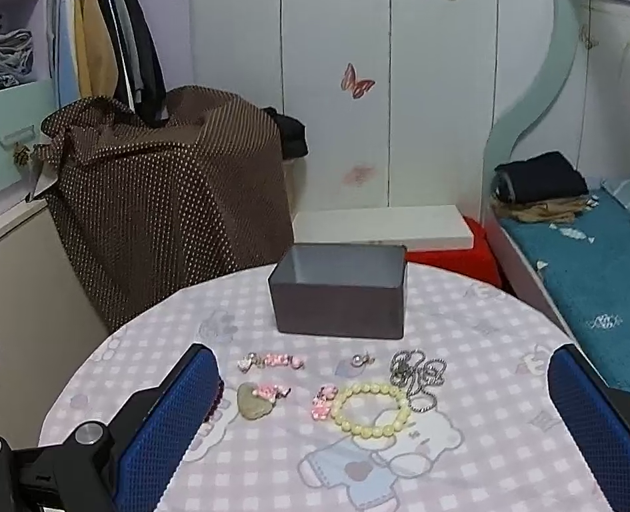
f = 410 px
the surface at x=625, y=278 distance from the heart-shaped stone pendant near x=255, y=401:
104.8 centimeters
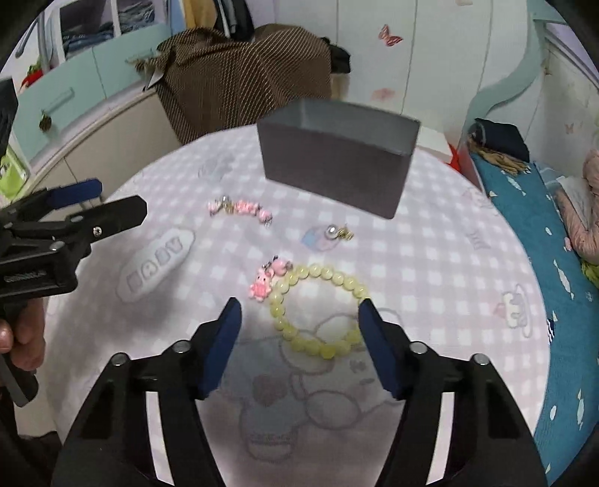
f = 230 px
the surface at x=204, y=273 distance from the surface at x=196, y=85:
73.5 centimeters
